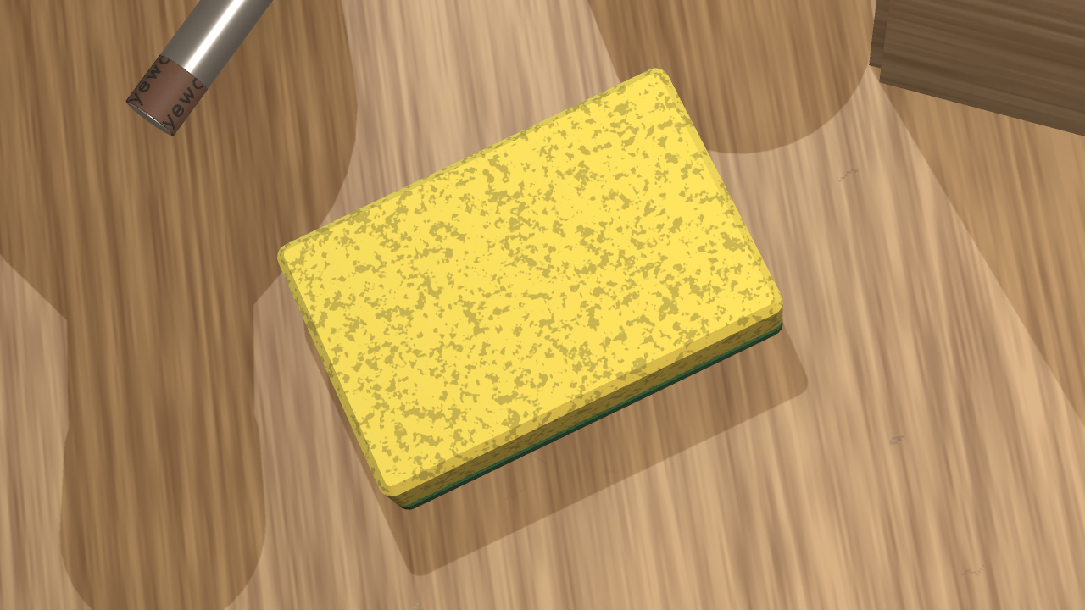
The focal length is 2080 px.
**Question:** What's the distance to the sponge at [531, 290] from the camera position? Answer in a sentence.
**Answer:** The sponge at [531, 290] sits 47.0 cm from the camera.

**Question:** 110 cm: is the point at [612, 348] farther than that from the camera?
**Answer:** No

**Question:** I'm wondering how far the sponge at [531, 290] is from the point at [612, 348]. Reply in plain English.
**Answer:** Straight-line distance, the point at [612, 348] to the sponge at [531, 290]: 2.3 cm.

